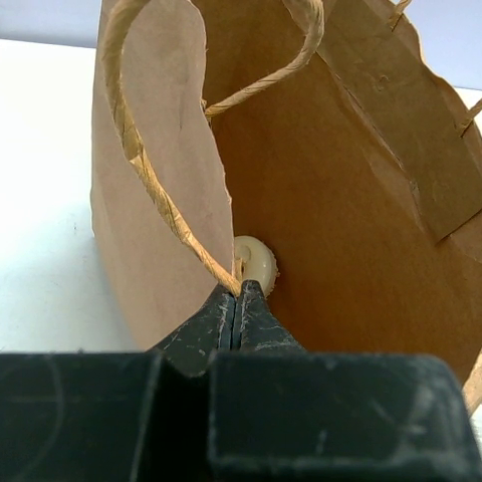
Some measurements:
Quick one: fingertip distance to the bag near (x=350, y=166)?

5.7 inches

